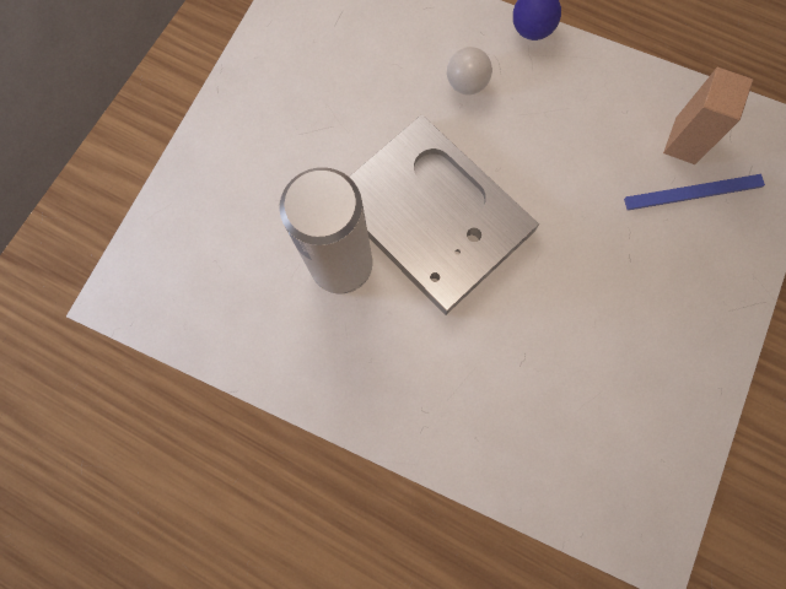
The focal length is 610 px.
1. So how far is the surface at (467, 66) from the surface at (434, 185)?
104 millimetres
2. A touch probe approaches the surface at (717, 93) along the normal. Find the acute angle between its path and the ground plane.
90°
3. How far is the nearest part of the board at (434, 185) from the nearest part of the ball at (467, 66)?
38 millimetres
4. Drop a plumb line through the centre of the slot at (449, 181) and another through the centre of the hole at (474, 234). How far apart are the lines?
51 millimetres
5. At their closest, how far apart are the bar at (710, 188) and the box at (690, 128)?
20 millimetres
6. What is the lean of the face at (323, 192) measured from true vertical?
90°
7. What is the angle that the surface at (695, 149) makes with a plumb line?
0°
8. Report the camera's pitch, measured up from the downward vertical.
14°
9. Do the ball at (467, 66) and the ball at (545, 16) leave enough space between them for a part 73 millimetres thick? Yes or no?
no
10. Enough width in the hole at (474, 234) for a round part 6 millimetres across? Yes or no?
yes
